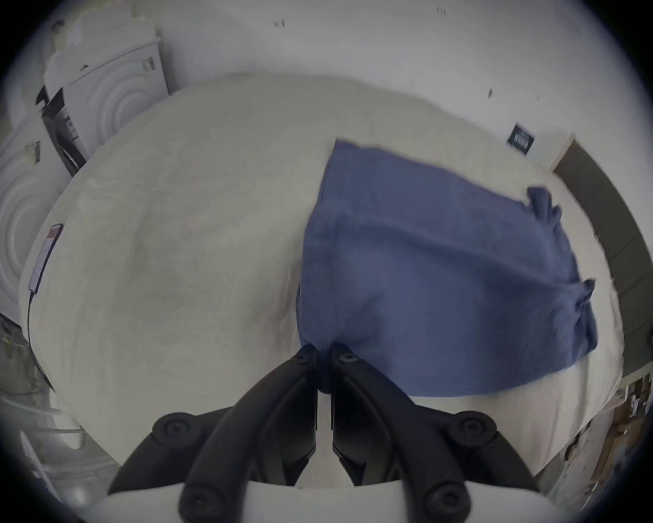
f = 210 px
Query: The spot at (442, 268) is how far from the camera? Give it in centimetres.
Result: 19.8 centimetres
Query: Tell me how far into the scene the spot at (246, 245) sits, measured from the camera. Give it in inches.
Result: 7.7 inches
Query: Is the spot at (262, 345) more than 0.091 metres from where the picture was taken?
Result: yes
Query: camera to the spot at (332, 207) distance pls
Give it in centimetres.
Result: 21.4 centimetres
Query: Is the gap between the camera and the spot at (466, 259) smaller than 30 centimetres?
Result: yes
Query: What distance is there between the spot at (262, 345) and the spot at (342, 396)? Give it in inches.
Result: 3.8 inches
